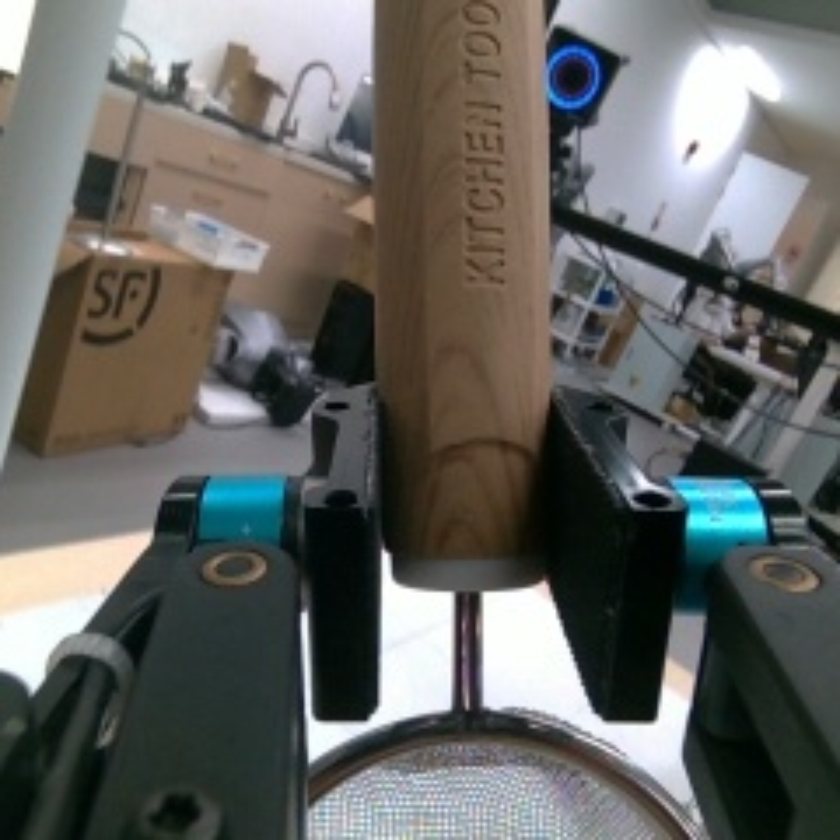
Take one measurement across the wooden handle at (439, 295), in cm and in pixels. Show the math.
True span ≈ 2.2 cm
Endpoints: (379, 295), (544, 295)
Span in the image = 544 − 379 = 165 px
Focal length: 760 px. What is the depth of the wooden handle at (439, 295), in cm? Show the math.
Distance = focal length × true span / span in the image = 760 × 2.2 / 165 = 10.1 cm
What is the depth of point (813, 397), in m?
3.386
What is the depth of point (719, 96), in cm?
552.0
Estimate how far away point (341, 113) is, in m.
3.619
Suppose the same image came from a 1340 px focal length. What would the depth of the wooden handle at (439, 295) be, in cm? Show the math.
Distance = focal length × true span / span in the image = 1340 × 2.2 / 165 = 17.9 cm
